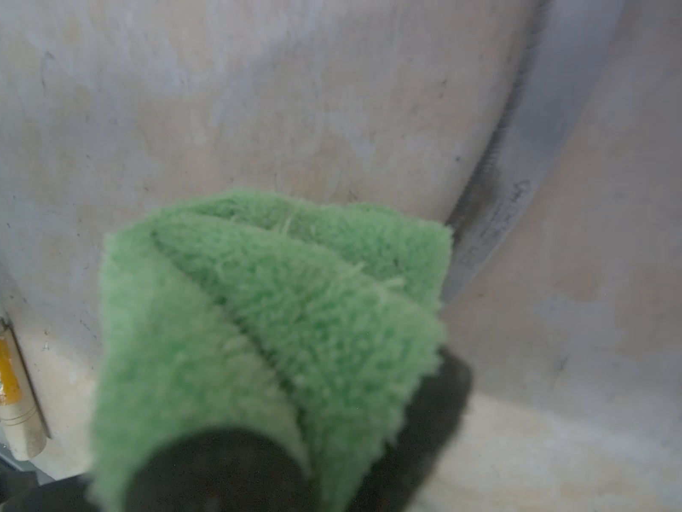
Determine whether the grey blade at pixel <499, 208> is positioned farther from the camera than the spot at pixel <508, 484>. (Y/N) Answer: N.
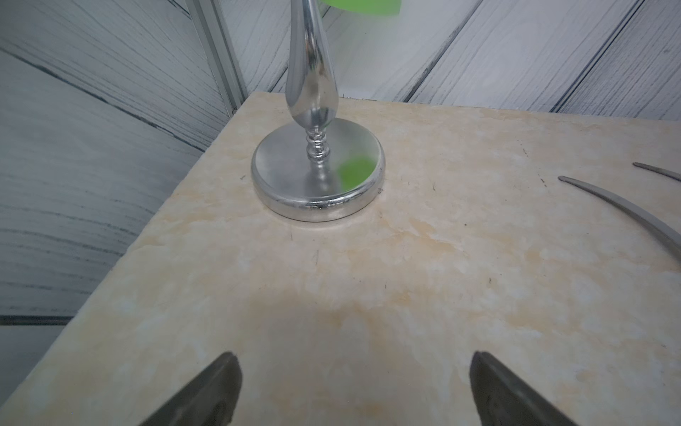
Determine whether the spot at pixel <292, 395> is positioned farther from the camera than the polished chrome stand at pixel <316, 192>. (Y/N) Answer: N.
